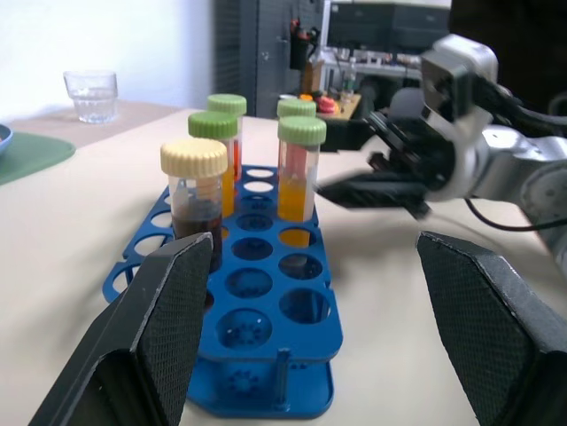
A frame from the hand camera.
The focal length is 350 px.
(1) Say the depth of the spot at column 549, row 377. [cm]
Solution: Around 5.7 centimeters.
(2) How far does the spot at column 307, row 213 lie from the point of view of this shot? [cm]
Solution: Around 27.1 centimeters.
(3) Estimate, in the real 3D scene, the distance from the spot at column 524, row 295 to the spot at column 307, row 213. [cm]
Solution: Around 20.8 centimeters.
